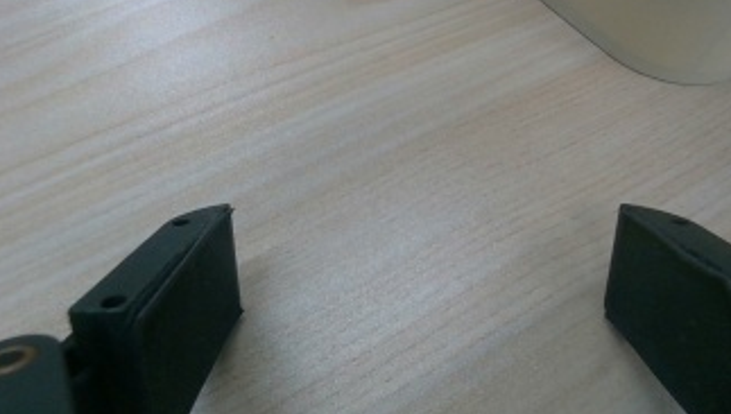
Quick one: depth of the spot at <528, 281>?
0.106 meters.
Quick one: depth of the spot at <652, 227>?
0.077 meters.
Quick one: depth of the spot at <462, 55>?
0.138 meters.
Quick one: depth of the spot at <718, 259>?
0.067 meters.
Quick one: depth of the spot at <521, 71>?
0.135 meters.
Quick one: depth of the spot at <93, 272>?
0.110 meters.
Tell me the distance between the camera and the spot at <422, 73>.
0.135 meters.
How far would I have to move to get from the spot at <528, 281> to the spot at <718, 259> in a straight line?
0.043 meters.
